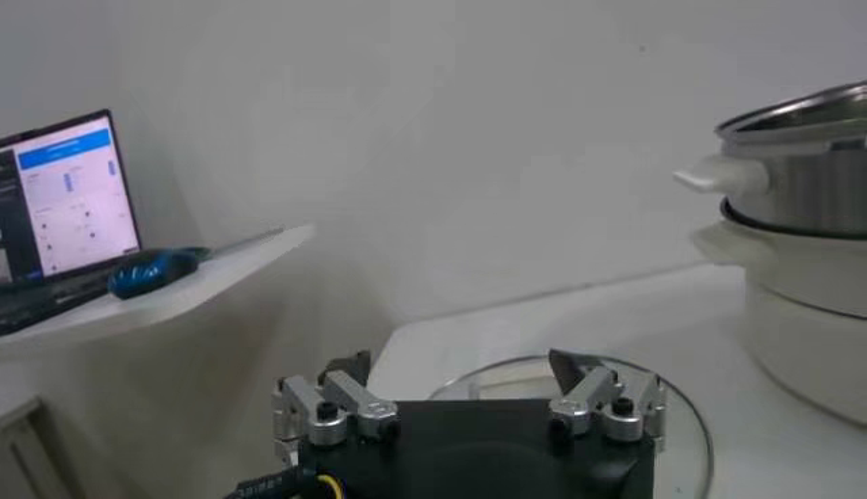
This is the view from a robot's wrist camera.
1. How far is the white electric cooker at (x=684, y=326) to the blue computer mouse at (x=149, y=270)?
approximately 57.6 cm
